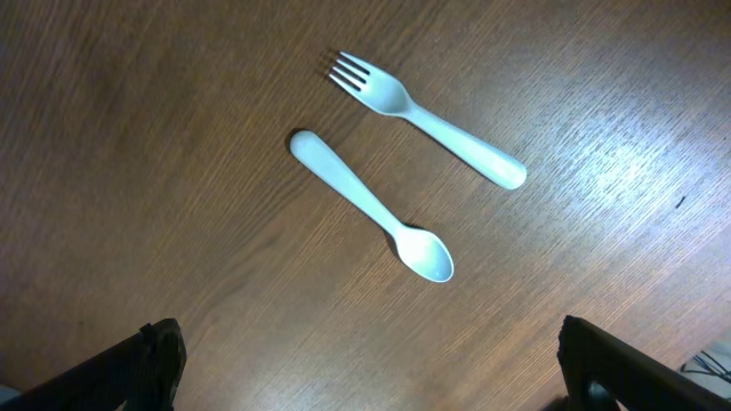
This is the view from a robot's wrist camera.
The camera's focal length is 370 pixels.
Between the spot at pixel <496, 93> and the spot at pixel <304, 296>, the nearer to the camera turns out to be the spot at pixel <496, 93>.
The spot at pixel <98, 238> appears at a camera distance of 29.1 cm.
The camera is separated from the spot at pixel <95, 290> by 30.7 cm.
